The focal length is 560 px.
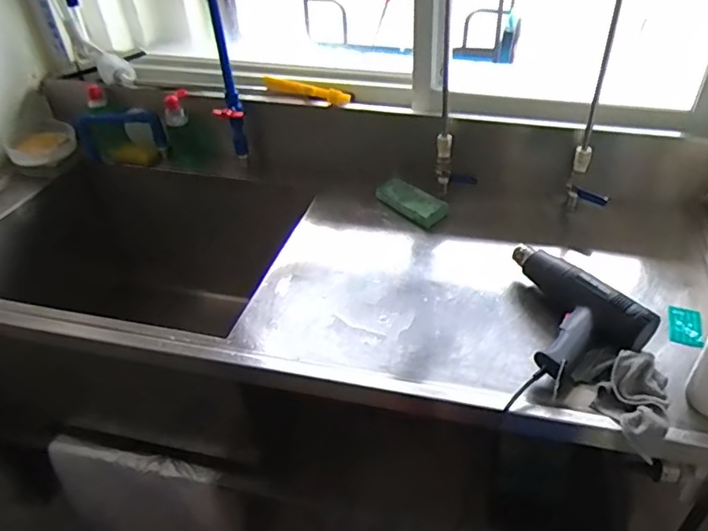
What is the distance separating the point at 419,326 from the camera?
2.859ft

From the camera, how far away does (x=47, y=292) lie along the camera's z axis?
4.182 ft

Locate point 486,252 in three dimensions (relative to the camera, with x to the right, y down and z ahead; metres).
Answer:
(0.243, -0.024, 1.004)

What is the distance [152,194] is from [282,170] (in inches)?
11.23

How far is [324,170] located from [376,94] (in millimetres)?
205

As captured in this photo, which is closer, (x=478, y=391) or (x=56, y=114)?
(x=478, y=391)

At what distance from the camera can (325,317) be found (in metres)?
0.896

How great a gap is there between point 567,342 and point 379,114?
24.30 inches

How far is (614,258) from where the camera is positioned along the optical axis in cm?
101.2

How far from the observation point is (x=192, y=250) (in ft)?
4.380

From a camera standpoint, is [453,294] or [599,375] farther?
[453,294]

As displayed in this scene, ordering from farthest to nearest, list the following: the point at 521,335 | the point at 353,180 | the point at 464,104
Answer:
the point at 353,180 > the point at 464,104 > the point at 521,335

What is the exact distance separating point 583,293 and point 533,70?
5.547 feet

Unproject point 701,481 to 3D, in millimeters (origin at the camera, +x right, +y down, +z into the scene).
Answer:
(510, 317, 785)

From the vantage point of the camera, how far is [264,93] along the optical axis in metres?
1.200

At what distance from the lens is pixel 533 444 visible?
4.063 ft

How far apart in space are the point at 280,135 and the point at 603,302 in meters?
0.731

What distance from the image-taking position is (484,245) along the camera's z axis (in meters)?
1.008

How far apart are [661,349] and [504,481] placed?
602mm

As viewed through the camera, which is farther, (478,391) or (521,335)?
(521,335)

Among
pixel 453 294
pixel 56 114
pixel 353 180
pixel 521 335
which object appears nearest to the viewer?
pixel 521 335

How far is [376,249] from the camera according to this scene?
62.86 inches

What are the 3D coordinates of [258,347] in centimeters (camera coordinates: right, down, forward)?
(-14.4, 12.4, 85.8)
